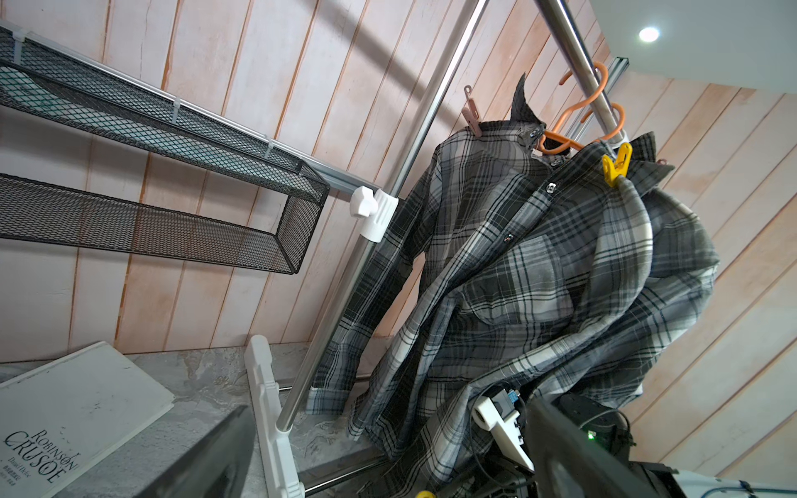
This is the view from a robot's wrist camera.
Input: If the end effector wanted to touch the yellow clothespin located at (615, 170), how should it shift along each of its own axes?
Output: Right 262 mm; up 24 mm; forward 269 mm
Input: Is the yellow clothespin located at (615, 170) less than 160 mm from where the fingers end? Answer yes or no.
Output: No
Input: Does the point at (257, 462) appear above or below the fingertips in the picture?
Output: Below
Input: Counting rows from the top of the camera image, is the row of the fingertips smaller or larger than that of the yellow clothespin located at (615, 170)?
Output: Larger
